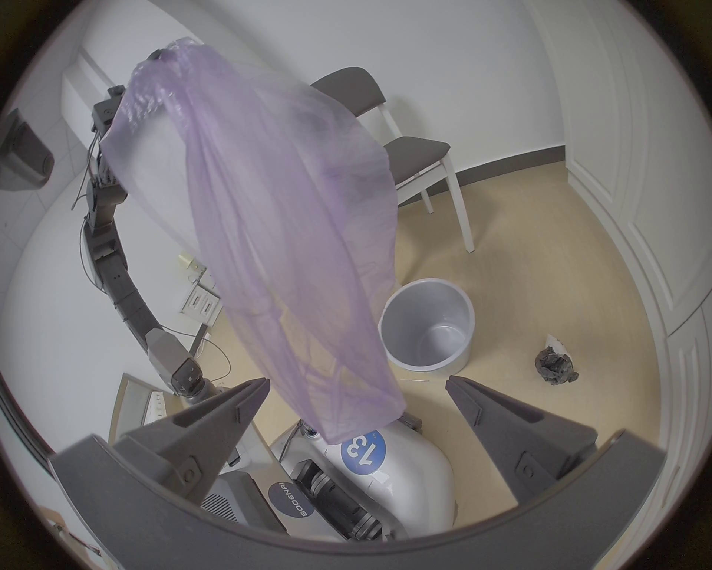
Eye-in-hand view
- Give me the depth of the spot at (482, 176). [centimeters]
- 84.4 centimeters
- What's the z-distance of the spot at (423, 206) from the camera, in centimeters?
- 102.0 centimeters
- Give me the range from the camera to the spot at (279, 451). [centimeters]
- 39.3 centimeters
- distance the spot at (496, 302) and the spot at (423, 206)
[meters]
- 0.705 meters
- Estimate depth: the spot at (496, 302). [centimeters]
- 53.6 centimeters
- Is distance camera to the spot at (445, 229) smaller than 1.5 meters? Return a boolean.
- true
